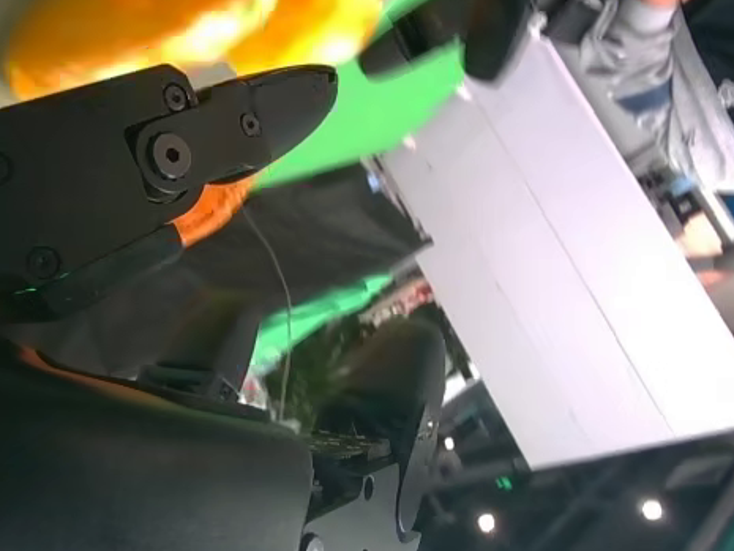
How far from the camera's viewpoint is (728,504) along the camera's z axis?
133.81 inches

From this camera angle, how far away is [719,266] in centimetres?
248.2

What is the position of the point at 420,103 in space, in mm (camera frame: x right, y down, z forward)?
(62, -203, 736)

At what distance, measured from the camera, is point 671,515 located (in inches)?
150.61

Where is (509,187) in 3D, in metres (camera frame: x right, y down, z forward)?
(0.558, -0.349, 2.484)

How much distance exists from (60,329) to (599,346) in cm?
208.0

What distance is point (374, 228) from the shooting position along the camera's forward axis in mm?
1248

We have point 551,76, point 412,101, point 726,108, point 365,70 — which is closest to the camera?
point 365,70

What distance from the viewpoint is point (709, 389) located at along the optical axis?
221.7cm

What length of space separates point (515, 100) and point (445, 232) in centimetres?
64.8

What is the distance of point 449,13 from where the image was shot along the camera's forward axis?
0.316 m

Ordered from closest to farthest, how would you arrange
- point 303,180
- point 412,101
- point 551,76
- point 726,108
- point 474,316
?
1. point 412,101
2. point 726,108
3. point 303,180
4. point 551,76
5. point 474,316

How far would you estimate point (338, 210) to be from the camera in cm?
122.2

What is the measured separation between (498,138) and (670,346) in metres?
0.995

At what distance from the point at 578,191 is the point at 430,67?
1.818 m

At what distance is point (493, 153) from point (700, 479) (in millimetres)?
2914

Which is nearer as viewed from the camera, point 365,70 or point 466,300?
point 365,70

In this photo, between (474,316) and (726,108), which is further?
(474,316)

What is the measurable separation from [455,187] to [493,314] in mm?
578

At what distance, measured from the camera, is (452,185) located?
8.714ft

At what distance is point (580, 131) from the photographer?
88.78 inches

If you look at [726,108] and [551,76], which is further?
[551,76]

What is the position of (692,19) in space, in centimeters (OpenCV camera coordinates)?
(47.6, -37.5, 93.8)
